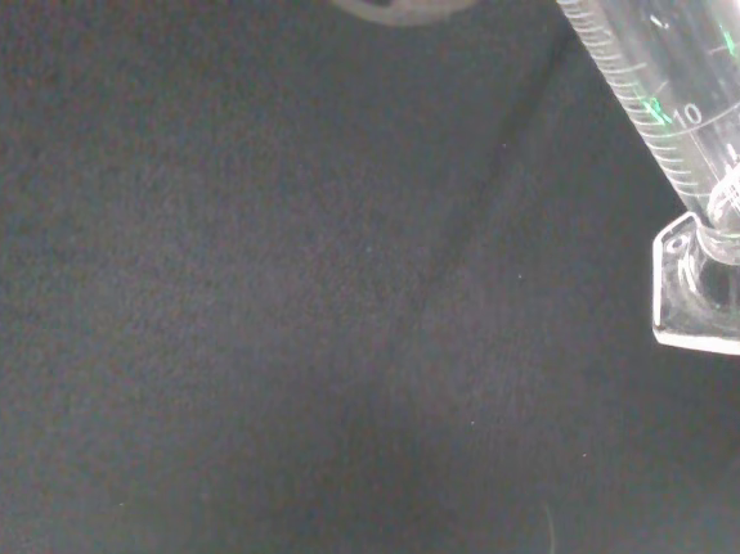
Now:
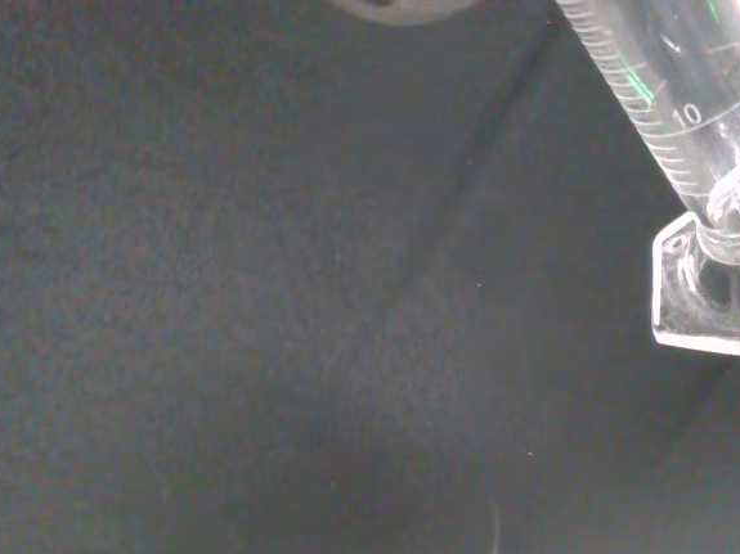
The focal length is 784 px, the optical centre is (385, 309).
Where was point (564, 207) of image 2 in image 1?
[609, 192]
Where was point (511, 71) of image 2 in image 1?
[545, 48]
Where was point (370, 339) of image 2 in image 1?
[406, 335]
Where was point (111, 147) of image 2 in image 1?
[132, 142]
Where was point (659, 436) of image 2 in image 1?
[726, 436]
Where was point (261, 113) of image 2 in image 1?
[283, 103]
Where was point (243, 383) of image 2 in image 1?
[277, 382]
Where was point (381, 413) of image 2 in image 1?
[422, 412]
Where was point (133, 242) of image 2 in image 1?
[159, 239]
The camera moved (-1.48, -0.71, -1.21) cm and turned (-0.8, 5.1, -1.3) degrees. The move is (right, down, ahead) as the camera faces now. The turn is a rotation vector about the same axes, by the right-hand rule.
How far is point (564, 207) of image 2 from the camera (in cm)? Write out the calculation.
Match in image 1: (609, 192)
Lens distortion: small
Corrected for the turn = (609, 192) rotated by (0.8, -5.1, 1.3) degrees = (538, 188)
Disparity in x = 538 - 564 = -26 px
Pixels from centre = 538 - 385 = 153 px
Depth = (focal length * move right - pixels from centre * move ahead) / disparity = (784 * (-1.48) - 153 * (-1.21)) / (-26) = (-1160.32 - (-185.13)) / (-26) = -975.19 / (-26) = 37.5 cm
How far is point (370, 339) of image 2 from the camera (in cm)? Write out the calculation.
Match in image 1: (406, 335)
Lens distortion: small
Corrected for the turn = (406, 335) rotated by (0.8, -5.1, 1.3) degrees = (336, 324)
Disparity in x = 336 - 370 = -34 px
Pixels from centre = 336 - 385 = -49 px
Depth = (focal length * move right - pixels from centre * move ahead) / disparity = (784 * (-1.48) - (-49) * (-1.21)) / (-34) = (-1160.32 - 59.29) / (-34) = -1219.61 / (-34) = 35.9 cm
